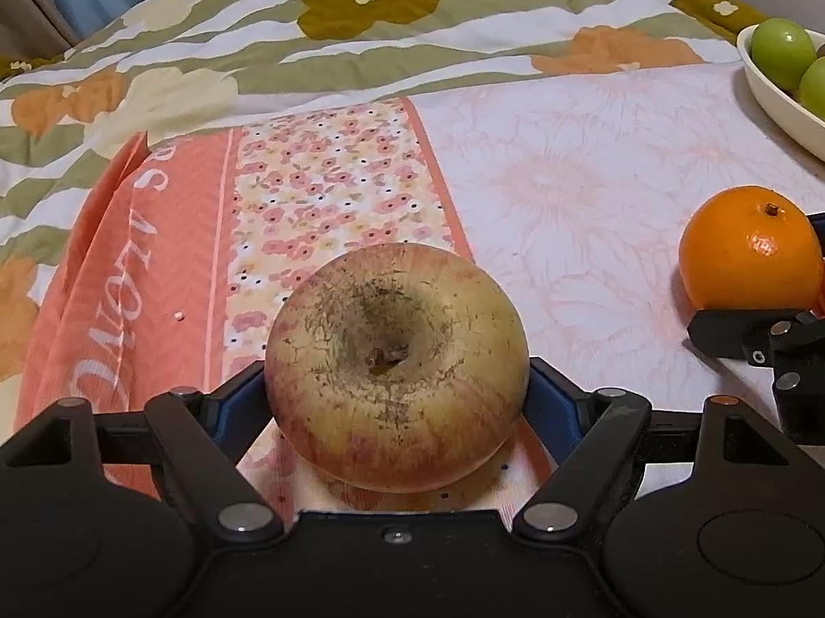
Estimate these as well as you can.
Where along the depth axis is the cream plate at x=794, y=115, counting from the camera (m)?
Maybe 0.227 meters.
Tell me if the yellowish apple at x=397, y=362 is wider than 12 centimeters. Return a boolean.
False
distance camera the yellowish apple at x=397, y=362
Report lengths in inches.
Looks like 4.8 inches.
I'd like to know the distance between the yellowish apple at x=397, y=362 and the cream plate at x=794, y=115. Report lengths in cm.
roughly 27.4 centimeters
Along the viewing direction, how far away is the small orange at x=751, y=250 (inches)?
Around 5.8 inches.
